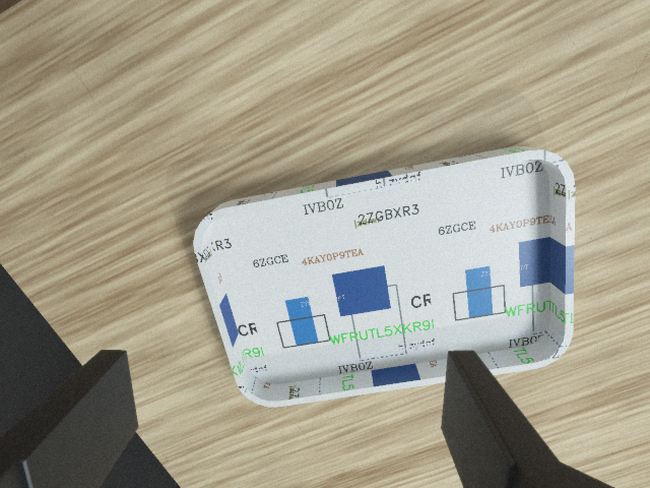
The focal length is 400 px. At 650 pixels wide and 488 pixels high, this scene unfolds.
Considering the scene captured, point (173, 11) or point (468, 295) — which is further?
point (468, 295)

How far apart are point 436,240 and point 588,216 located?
0.308ft

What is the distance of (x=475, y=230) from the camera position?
244 millimetres

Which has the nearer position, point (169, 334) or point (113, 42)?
point (113, 42)

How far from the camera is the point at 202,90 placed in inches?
8.75

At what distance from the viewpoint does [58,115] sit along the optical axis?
228mm

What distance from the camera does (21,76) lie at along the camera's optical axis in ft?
0.726

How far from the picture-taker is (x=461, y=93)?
0.221 meters

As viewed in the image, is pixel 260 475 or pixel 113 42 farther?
pixel 260 475

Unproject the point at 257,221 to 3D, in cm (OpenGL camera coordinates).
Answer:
(-4.2, 1.4, -24.4)

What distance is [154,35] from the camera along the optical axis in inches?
8.40

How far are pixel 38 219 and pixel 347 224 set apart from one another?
0.637 feet

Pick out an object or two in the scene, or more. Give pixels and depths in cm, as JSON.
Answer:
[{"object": "tray", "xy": [393, 276], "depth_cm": 25.5}]

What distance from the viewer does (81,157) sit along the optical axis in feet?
0.773

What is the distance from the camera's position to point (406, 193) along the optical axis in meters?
0.237

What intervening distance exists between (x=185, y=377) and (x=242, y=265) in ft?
0.333

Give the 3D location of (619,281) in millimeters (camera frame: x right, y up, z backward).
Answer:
(191, -24, -257)

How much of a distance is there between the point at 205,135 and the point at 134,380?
18.6cm
